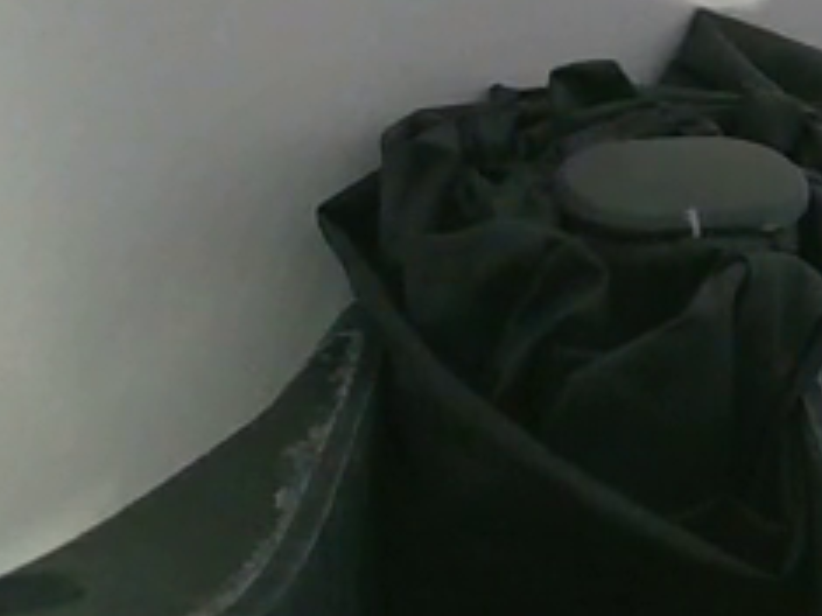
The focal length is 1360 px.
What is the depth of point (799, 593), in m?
0.115
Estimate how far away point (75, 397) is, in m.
0.134
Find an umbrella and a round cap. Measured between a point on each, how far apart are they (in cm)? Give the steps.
Umbrella: at (638, 383), depth ≈ 11.9 cm
Round cap: at (683, 183), depth ≈ 13.6 cm
Difference across the image ≈ 1.8 cm
Depth difference = 13.6 - 11.9 = 1.7 cm
Distance = sqrt(difference across the image^2 + depth difference^2) = sqrt(1.8^2 + 1.7^2) = 2.5 cm
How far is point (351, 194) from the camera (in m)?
0.139
